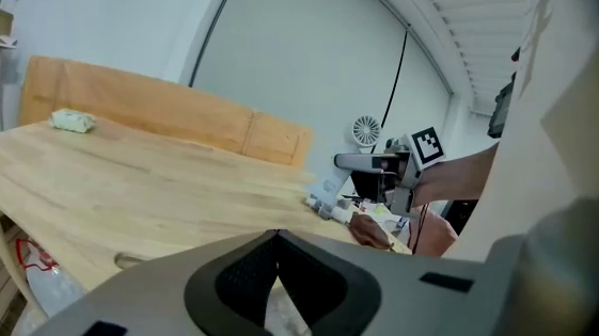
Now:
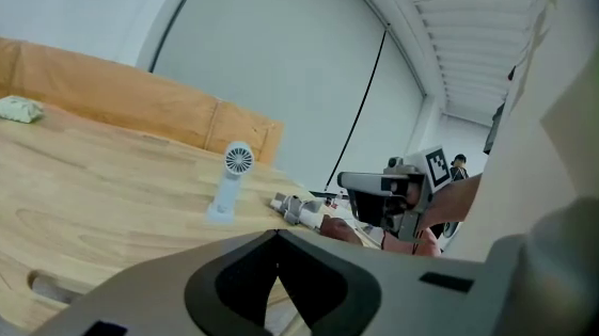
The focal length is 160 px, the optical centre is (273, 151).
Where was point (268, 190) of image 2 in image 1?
[302, 190]
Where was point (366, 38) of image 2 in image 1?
[389, 41]
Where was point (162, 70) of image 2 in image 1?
[201, 85]
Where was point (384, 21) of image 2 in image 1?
[405, 22]
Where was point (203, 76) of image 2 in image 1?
[237, 88]
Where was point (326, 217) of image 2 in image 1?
[355, 213]
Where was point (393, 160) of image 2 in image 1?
moved
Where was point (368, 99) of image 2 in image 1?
[395, 101]
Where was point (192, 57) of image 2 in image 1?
[227, 71]
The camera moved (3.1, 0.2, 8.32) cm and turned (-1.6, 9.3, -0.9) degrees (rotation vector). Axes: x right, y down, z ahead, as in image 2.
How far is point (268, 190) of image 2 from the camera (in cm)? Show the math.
In image 1: (302, 190)
Lens distortion: small
Without the rotation = (302, 190) rotated by (1.6, -9.3, 0.9) degrees = (275, 185)
Disparity in x = 275 - 268 = 7 px, too small to triangulate
Depth by eye ~ 60.3 cm
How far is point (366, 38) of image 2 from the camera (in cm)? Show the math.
In image 1: (389, 41)
Lens distortion: too large to triangulate
Depth by eye ~ 131.1 cm
